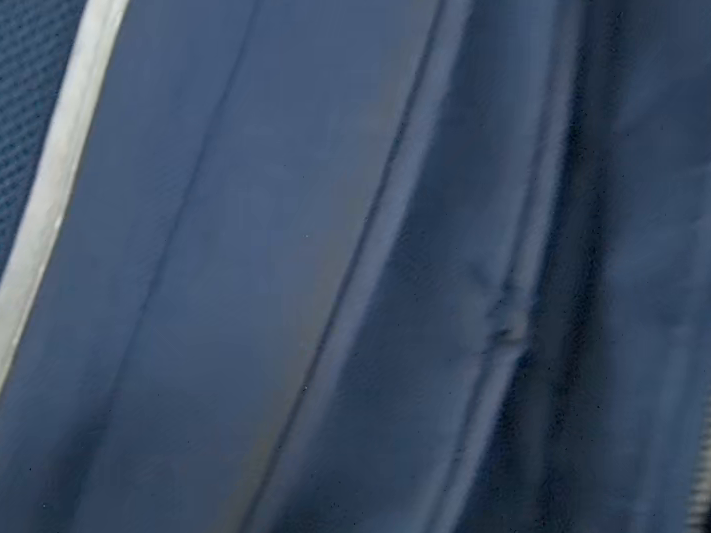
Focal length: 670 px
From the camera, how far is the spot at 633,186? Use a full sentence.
The estimated depth of the spot at 633,186 from the camera is 5.0 inches.

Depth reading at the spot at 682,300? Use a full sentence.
Looking through the camera, the spot at 682,300 is about 4.7 inches away.

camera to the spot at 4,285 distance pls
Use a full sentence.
The camera's distance to the spot at 4,285 comes out to 3.9 inches.

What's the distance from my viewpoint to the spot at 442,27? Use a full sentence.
Relative to the camera, the spot at 442,27 sits at a depth of 4.5 inches.

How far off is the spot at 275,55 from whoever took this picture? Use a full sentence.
In this image, the depth of the spot at 275,55 is roughly 4.3 inches.

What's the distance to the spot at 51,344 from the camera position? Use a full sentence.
Relative to the camera, the spot at 51,344 sits at a depth of 3.9 inches.

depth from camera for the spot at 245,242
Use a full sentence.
The camera depth at the spot at 245,242 is 4.2 inches.

